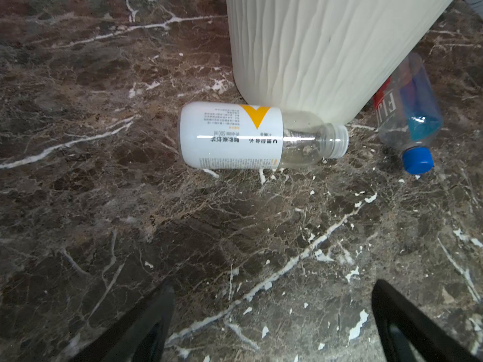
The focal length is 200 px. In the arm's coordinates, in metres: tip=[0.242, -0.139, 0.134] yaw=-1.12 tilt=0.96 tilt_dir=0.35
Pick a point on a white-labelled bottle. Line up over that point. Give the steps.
White-labelled bottle: at (232, 134)
Where the gripper would land: (250, 291)
Gap right in the picture ≈ -0.028 m
Gap up in the picture ≈ 0.129 m
Picture right, in the arm's axes = (cos(yaw), sin(yaw)) = (cos(-1.12), sin(-1.12)) = (0.436, -0.900)
Picture up, in the arm's axes = (-sin(yaw), cos(yaw)) = (0.900, 0.436)
Move = gap right · picture right + gap up · picture up = -0.028 · (0.436, -0.900) + 0.129 · (0.900, 0.436) = (0.104, 0.081) m
Goal = tip + move = (0.242, -0.139) + (0.104, 0.081) = (0.346, -0.058) m
Distance to move = √(0.104² + 0.081²) = 0.132 m
Already lined up (within 0.02 m)? 0.132 ≥ 0.02, so no
